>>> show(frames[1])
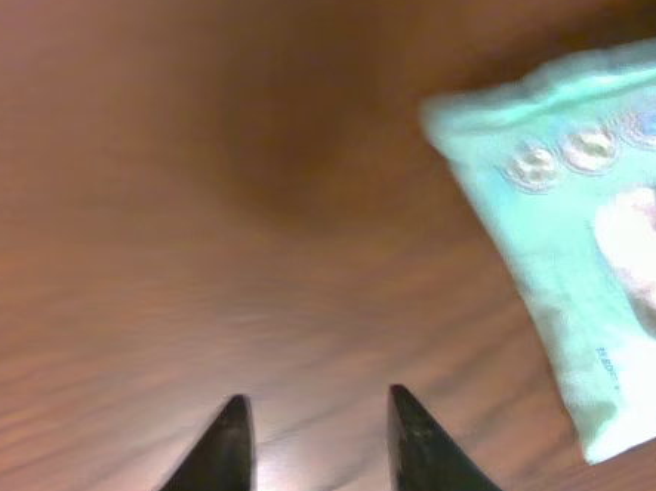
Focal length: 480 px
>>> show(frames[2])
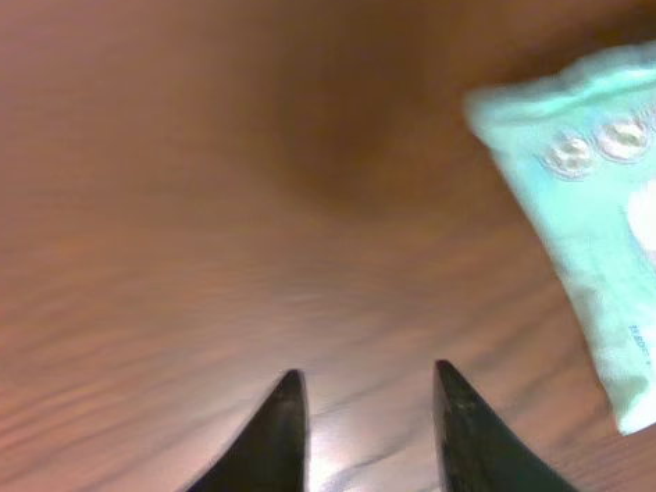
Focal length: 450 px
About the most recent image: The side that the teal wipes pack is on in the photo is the right.
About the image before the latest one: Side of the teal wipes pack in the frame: right.
